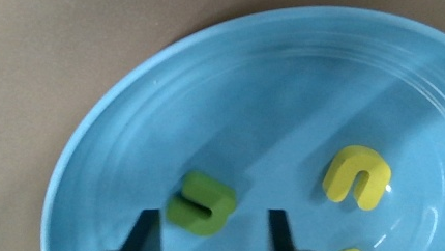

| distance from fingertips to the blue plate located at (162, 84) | 0.066 m |
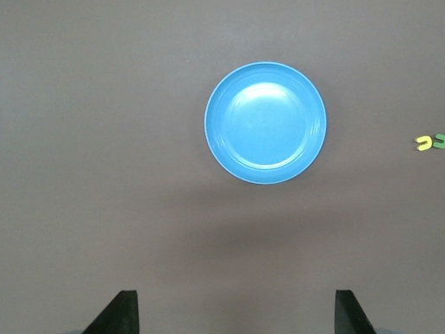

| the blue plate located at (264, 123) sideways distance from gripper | right by 0.020 m |
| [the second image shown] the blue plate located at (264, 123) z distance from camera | 0.560 m |
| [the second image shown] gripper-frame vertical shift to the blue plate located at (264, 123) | up by 0.108 m |
